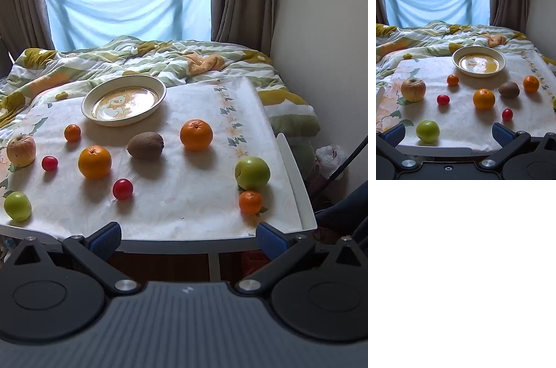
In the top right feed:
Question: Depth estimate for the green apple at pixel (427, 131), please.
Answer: approximately 10.6 inches

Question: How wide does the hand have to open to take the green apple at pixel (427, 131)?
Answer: approximately 2.0 inches

